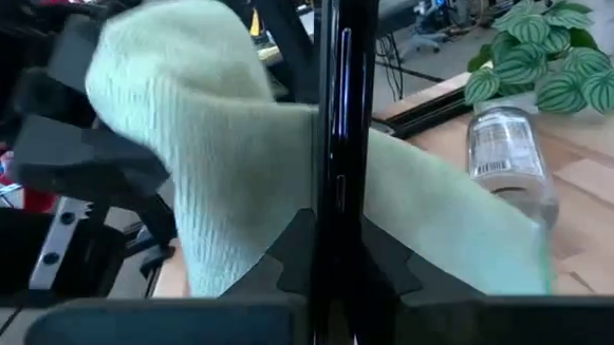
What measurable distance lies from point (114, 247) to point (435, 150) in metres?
0.496

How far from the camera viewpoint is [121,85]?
112mm

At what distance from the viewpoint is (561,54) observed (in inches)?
19.20

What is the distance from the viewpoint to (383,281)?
0.212ft

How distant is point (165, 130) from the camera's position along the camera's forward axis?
109 mm

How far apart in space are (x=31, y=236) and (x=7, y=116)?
0.206ft

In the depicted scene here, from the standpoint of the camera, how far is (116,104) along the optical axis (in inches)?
4.48

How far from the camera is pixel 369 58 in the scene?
78 mm

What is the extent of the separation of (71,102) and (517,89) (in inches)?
22.45

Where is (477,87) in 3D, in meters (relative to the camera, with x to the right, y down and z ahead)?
(0.273, -0.138, 0.545)

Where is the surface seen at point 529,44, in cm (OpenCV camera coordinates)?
(33.1, -19.0, 50.1)

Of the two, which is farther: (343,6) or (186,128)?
(186,128)

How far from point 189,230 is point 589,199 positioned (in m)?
0.417

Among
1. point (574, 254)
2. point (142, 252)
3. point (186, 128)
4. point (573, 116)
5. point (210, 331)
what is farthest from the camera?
point (142, 252)

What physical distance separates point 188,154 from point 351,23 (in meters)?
0.066

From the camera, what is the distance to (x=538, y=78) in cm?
49.9

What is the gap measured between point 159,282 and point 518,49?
2.163ft

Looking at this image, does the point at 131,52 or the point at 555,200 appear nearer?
the point at 131,52

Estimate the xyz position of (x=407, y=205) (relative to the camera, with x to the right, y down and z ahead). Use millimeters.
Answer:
(39, 13, 133)

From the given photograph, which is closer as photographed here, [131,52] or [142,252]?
[131,52]

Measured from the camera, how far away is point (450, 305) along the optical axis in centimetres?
4.4

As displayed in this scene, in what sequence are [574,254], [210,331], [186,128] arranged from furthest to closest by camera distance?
[574,254]
[186,128]
[210,331]

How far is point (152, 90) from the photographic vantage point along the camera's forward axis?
0.361 ft
